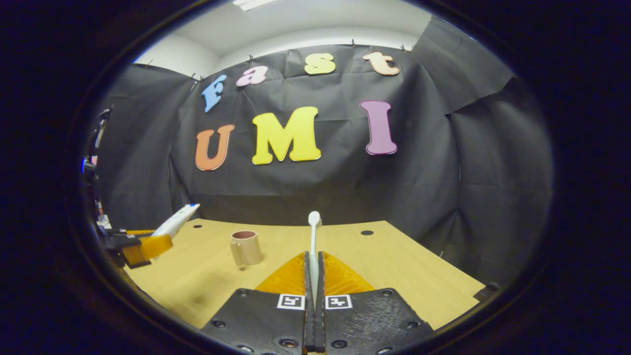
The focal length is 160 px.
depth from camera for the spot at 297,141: Approximately 731 millimeters.
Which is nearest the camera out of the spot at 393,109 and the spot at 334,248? The spot at 334,248.
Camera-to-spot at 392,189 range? Approximately 683 millimeters.
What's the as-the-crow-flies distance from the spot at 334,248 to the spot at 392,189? Approximately 415 millimeters.
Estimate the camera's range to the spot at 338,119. Approximately 699 millimeters.
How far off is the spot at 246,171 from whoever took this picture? Approximately 764 millimeters.
